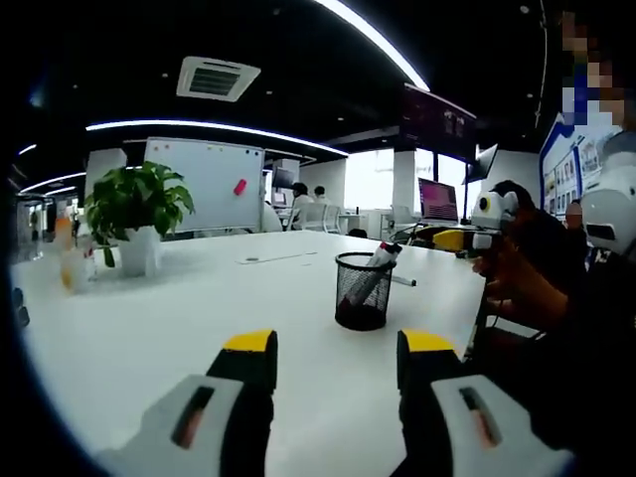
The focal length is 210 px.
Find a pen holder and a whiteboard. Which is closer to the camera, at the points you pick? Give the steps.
Pen holder: pixel (363, 285), depth ≈ 27.2 cm
Whiteboard: pixel (213, 168), depth ≈ 117.6 cm
Depths: 27.2 < 117.6
Closer to the camera: pen holder
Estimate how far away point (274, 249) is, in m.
0.819
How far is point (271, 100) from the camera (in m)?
2.785
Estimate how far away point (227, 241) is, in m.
0.952
